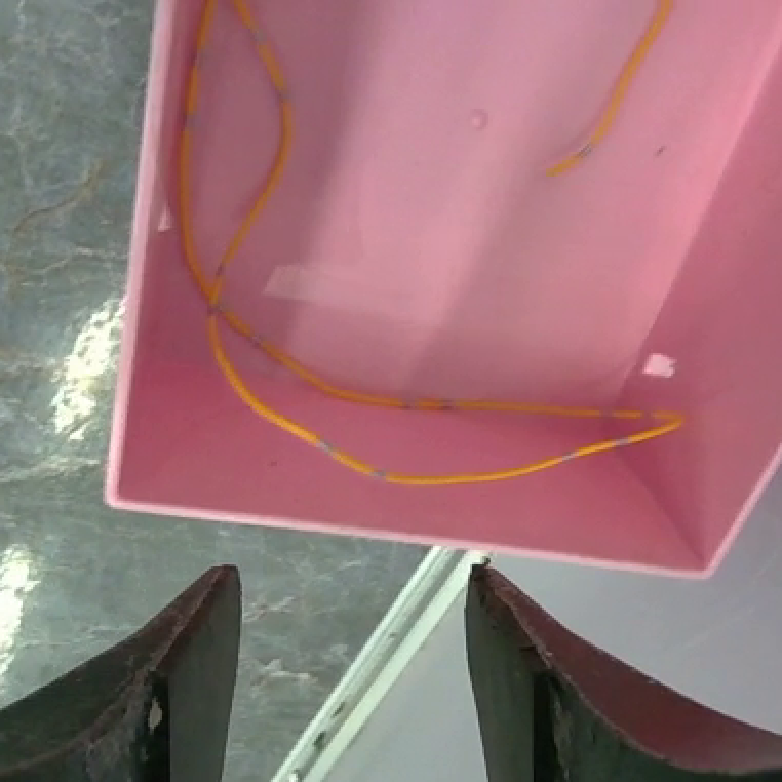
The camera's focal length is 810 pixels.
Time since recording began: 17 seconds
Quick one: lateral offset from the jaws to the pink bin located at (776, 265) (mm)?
That's 104 mm to the right.
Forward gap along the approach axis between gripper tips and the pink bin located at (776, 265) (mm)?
Around 83 mm forward.
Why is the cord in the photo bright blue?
The cord isn't blue; it is orange-yellow with small greyish marks along it.
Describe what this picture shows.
A pink bin with a thin orange cord lying inside it is seen from above, with two dark gripper fingers at the bottom of the view.
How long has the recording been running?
The recording has been running for 17 seconds.
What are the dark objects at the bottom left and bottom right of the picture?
The gripper's fingers
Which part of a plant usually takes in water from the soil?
A plant usually takes in water from the soil through its roots.
